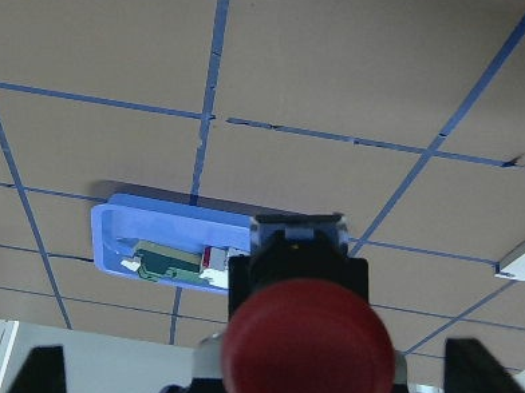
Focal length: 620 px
Q1. I need to line up with the cap at (308, 346). How far sideways (mm)?
A1. 11 mm right, approximately.

Q2. Give the vertical distance between the gripper's pointing direction and the cap at (308, 346) in the hand-mounted camera view. Give it in mm.
A2. Shift 13 mm up to line up.

